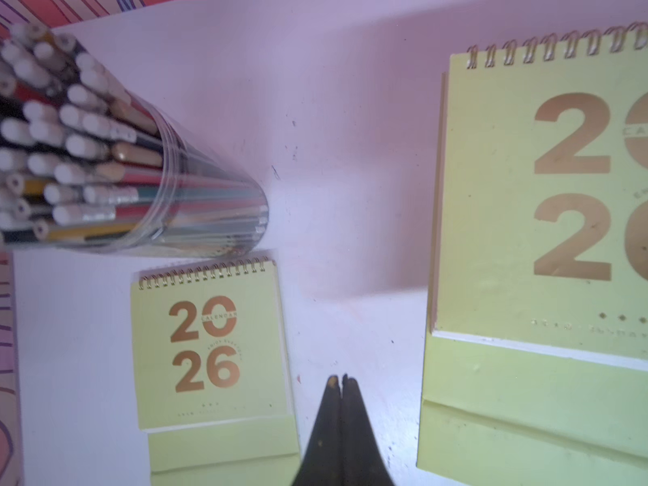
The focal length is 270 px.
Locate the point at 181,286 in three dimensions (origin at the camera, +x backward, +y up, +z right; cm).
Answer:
(-27.6, -4.0, -14.0)

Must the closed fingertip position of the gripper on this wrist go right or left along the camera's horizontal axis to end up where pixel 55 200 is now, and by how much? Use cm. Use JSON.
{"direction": "left", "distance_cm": 10.0}

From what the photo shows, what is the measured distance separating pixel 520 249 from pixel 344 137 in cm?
20.1

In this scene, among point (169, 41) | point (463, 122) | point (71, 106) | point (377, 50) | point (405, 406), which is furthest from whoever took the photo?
point (169, 41)

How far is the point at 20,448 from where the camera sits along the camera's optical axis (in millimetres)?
303

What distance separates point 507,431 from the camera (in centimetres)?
13.8

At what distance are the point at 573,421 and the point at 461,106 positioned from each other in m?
0.153

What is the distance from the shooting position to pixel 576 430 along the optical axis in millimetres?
125

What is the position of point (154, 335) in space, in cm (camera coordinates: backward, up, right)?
(-27.5, -8.4, -16.5)

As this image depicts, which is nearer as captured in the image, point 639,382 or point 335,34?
point 639,382

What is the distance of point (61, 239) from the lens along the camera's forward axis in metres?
0.107

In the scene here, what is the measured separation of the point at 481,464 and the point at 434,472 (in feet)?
0.089

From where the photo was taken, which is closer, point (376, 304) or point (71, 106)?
point (71, 106)

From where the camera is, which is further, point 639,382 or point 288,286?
point 288,286

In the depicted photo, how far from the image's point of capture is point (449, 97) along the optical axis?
13.3cm

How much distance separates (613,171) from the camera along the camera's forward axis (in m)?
0.111

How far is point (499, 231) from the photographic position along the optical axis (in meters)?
0.124

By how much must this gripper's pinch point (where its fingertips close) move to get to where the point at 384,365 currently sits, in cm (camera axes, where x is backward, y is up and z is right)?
(-16.4, -6.0, 5.4)

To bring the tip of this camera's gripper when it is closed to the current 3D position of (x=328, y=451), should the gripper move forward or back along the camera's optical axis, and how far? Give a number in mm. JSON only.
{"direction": "back", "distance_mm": 31}

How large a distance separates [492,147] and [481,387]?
116 mm

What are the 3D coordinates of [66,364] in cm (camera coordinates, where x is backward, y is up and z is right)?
(-30.2, -11.9, -27.1)

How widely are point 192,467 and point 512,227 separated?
0.334 metres

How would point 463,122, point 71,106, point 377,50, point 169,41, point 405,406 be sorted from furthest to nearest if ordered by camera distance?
point 169,41 > point 377,50 > point 405,406 > point 463,122 > point 71,106

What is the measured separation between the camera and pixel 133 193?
123 mm

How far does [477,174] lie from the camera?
0.127 meters

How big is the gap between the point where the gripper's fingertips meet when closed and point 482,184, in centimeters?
10.9

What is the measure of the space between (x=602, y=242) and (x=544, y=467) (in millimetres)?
109
